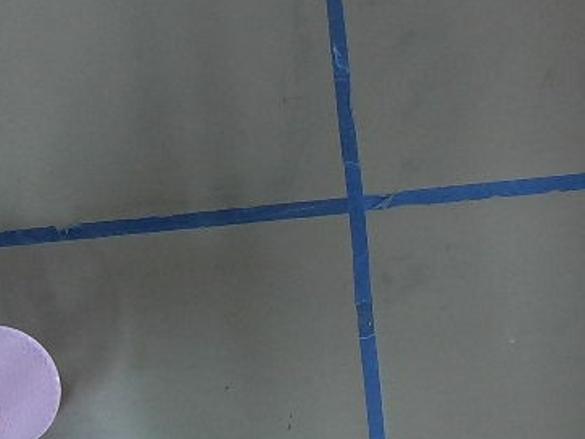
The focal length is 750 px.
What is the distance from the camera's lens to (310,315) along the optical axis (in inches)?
18.75

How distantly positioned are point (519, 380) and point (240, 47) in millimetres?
273

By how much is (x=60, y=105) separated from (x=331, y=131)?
17.1 centimetres

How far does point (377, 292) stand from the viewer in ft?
1.547

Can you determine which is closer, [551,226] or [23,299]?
[551,226]

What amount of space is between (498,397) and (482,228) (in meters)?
0.109

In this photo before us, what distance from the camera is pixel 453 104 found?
46.1 cm

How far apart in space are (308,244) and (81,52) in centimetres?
18.5

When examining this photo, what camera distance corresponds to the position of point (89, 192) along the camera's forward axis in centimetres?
48.4

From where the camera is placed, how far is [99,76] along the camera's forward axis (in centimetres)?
47.9

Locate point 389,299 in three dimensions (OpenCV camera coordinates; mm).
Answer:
(61, 51, 471)

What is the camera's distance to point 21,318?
492mm

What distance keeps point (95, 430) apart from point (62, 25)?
259mm

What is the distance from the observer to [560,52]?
0.454 meters

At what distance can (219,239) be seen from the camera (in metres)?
0.478

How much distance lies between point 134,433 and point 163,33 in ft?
0.841

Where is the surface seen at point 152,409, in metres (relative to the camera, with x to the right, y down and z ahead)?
(-0.091, 0.123, 0.488)

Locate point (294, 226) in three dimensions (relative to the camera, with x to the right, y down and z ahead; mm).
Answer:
(1, 5, 474)

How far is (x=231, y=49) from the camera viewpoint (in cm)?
47.1
